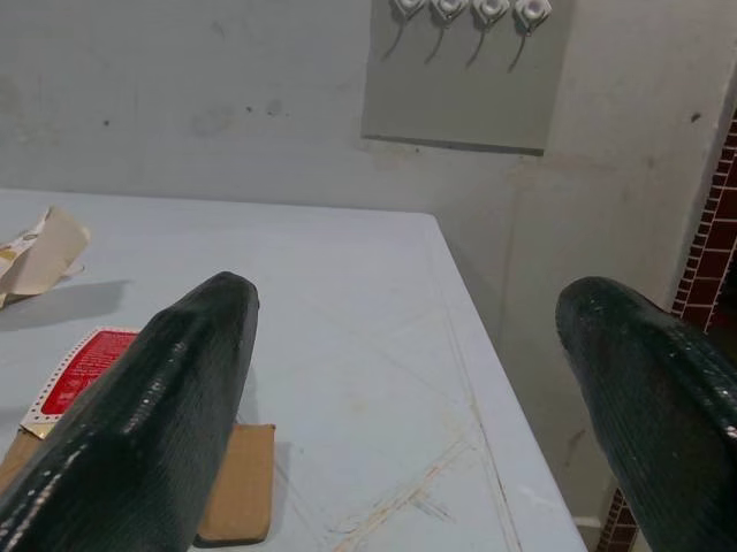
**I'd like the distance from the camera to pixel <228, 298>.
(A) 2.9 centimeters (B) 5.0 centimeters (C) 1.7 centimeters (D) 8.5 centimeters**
D

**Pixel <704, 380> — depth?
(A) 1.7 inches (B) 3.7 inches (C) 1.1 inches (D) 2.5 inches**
D

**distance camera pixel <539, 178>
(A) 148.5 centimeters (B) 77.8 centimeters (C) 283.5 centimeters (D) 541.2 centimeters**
B

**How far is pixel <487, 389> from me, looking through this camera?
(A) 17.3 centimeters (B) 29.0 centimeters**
B

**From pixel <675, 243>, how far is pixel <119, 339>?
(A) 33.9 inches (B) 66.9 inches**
A

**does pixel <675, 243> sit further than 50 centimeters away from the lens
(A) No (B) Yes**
B

